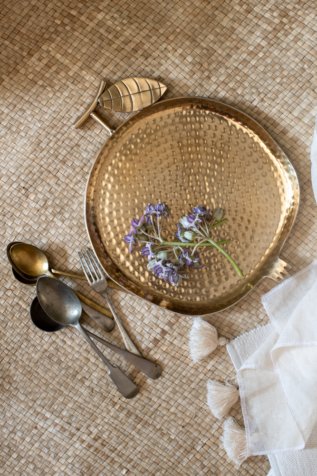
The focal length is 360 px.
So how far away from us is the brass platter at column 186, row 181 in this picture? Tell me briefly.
The depth is 51.8 centimeters.
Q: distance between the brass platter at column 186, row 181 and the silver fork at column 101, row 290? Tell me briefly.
Around 19.6 centimeters, point to point.
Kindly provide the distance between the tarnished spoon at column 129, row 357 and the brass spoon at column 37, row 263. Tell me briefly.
Approximately 18.6 centimeters.
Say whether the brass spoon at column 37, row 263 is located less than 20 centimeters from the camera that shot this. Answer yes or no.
No
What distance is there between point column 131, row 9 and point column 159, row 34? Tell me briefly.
I get 5.4 centimeters.
